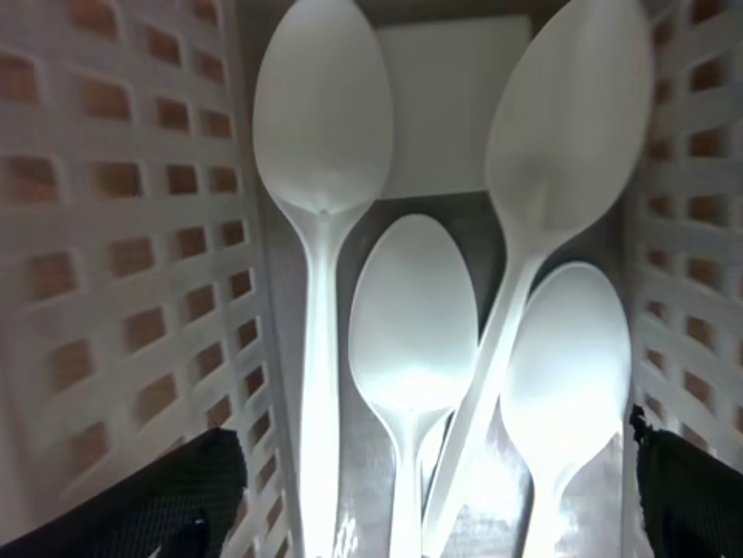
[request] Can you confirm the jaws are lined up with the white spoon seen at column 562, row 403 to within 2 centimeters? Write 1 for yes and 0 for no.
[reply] 0
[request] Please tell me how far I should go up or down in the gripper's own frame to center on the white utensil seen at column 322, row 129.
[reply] It's 4.9 centimeters up in the gripper's frame.
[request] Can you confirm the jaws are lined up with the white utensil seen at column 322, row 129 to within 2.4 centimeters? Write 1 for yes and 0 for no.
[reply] 0
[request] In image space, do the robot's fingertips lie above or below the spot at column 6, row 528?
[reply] In the photo, the robot's fingertips are above the spot at column 6, row 528.
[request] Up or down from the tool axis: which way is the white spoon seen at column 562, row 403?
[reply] You'd move down.
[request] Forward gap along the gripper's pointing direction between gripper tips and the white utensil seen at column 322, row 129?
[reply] I'd say 7.0 centimeters.
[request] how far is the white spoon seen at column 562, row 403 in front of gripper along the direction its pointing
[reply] About 5.0 centimeters, forward only.
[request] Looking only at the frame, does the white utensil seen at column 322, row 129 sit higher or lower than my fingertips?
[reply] The white utensil seen at column 322, row 129 is higher in the frame.
